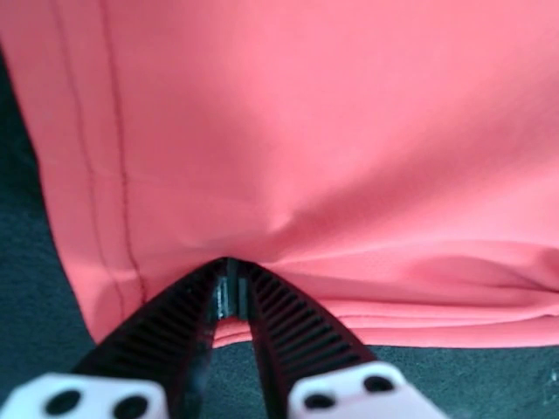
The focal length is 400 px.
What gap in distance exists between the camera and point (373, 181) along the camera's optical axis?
123 millimetres

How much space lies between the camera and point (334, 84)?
0.107m

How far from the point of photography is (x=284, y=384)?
0.261ft

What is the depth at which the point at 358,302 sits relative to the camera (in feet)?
0.468

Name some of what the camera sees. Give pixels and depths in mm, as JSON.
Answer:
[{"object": "red shirt", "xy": [332, 140], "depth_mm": 116}]

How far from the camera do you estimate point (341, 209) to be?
0.413ft

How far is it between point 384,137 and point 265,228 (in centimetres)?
4.6

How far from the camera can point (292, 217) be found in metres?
0.127

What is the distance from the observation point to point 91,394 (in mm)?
70

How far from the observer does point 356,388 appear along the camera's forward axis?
0.248ft

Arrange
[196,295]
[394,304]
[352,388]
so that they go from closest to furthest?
1. [352,388]
2. [196,295]
3. [394,304]

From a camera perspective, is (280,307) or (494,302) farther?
(494,302)

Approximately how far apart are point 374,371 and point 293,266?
0.057 metres

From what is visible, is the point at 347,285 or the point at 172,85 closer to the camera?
the point at 172,85

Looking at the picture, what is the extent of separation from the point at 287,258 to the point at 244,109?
0.050 m

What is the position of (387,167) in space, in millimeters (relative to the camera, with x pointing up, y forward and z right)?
(11, 122, 36)

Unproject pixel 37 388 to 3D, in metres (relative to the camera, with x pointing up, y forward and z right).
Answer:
(-0.033, 0.071, -0.041)

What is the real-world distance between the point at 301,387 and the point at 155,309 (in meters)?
0.040
